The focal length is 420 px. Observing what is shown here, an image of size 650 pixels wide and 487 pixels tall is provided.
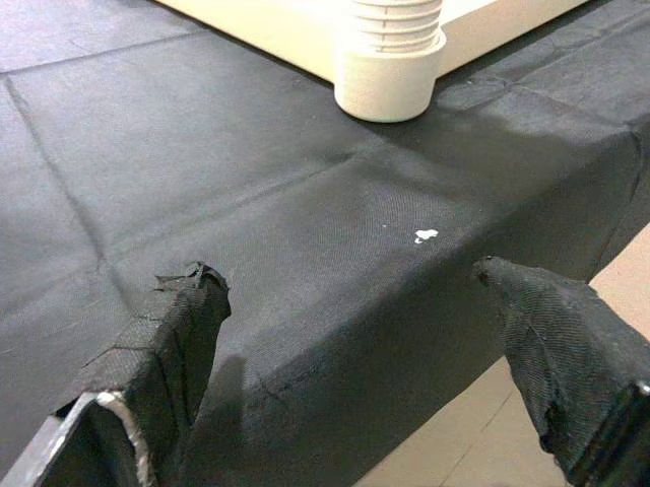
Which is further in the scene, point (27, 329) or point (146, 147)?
point (146, 147)

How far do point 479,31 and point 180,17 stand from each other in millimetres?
252

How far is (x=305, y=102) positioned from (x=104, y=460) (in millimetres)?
225

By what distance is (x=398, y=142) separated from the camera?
0.221 m

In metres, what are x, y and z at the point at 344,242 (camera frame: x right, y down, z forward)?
(0.008, 0.000, 0.171)

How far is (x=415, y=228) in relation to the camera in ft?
0.582

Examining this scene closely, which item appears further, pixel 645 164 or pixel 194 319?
pixel 645 164

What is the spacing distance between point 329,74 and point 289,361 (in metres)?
0.190

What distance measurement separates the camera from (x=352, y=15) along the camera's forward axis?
7.73 inches

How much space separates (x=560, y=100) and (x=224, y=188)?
0.208 m

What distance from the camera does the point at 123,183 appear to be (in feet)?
0.652

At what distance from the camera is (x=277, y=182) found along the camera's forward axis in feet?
0.651

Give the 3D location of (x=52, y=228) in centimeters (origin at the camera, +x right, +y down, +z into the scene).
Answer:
(-11.8, -0.6, 17.6)

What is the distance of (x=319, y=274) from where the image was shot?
0.159m

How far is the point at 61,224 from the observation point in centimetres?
17.8

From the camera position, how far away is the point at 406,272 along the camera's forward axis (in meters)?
0.161

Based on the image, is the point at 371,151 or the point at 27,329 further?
the point at 371,151

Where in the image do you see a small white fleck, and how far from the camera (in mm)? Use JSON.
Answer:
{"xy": [426, 235], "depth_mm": 175}
